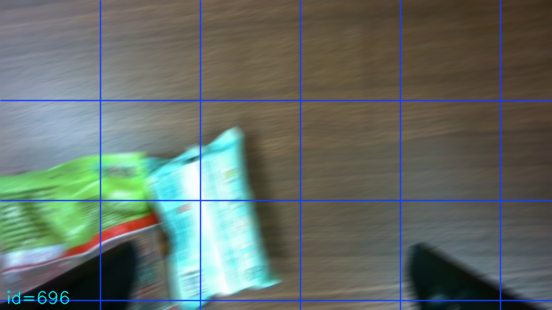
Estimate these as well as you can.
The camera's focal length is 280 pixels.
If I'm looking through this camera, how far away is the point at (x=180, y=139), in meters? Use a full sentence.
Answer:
The camera sees the point at (x=180, y=139) at a depth of 0.237 m.
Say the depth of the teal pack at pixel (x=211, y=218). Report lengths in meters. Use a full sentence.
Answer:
The teal pack at pixel (x=211, y=218) is at a depth of 0.206 m.
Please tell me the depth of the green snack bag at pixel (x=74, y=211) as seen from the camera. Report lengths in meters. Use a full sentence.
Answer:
The green snack bag at pixel (x=74, y=211) is at a depth of 0.226 m.
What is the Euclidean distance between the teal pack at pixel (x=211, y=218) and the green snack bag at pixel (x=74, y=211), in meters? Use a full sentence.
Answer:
The Euclidean distance from the teal pack at pixel (x=211, y=218) to the green snack bag at pixel (x=74, y=211) measures 0.118 m.
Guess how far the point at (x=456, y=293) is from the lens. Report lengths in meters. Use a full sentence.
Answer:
From the lens, the point at (x=456, y=293) is about 0.070 m away.
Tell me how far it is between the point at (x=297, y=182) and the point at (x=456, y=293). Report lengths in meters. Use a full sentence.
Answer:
The direct distance between the point at (x=297, y=182) and the point at (x=456, y=293) works out to 0.166 m.
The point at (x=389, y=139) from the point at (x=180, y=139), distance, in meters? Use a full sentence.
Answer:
distance from the point at (x=389, y=139) to the point at (x=180, y=139) is roughly 0.177 m
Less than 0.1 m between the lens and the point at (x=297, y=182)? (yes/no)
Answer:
no
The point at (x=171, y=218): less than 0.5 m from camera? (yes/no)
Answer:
yes
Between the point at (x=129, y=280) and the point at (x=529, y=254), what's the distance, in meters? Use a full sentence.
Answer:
The actual distance between the point at (x=129, y=280) and the point at (x=529, y=254) is close to 0.294 m.
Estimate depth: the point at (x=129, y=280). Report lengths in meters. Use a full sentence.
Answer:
The point at (x=129, y=280) appears at a camera distance of 0.089 m.
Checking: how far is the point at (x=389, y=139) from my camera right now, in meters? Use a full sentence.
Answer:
Looking through the camera, the point at (x=389, y=139) is about 0.232 m away.
